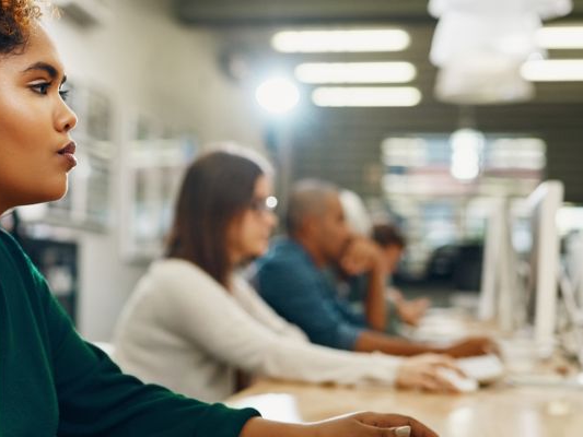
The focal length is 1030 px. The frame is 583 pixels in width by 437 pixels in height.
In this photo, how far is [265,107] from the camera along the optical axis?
31.5 feet

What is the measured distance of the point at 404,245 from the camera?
18.8 feet

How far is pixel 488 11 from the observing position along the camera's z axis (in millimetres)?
3895

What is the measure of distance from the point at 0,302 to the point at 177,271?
1.19 m

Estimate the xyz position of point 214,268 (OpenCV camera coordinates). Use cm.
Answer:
(-18, 12, 247)

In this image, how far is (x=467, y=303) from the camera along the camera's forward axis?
718 centimetres

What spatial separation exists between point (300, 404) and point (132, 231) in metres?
4.88

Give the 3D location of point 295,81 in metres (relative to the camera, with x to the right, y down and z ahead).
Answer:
(0.04, -1.41, 10.65)

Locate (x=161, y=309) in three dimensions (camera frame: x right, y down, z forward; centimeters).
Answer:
(-29, 21, 232)

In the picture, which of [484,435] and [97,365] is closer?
[97,365]

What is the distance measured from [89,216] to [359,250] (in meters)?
2.08

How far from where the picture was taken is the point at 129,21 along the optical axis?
6.38 meters

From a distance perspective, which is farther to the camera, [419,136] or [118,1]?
[419,136]

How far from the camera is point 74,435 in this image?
4.08 ft

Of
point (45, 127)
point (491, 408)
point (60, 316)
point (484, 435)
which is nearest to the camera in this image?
point (45, 127)

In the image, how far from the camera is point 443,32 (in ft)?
14.5

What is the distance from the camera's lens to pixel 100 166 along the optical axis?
5.80 meters

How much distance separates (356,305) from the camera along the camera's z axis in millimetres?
5022

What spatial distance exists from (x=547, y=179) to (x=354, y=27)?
13.3 feet

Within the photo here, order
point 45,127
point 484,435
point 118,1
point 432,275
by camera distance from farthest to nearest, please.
point 432,275, point 118,1, point 484,435, point 45,127

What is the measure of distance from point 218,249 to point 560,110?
29.6 feet

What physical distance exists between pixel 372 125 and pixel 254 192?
887 centimetres

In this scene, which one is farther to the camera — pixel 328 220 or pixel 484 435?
pixel 328 220
